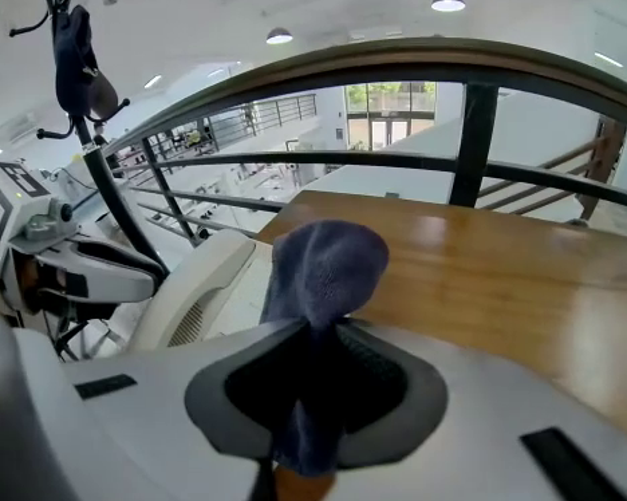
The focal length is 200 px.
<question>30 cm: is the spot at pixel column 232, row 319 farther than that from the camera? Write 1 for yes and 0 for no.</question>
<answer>0</answer>
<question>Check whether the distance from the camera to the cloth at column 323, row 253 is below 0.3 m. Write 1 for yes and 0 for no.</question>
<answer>1</answer>
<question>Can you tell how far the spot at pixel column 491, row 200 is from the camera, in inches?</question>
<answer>around 60.5 in</answer>
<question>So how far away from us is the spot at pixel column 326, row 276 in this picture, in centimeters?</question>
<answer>around 11.1 cm</answer>
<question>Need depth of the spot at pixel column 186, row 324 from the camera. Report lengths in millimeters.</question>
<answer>around 164 mm</answer>
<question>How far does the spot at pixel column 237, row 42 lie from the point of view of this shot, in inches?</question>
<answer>around 132.7 in</answer>
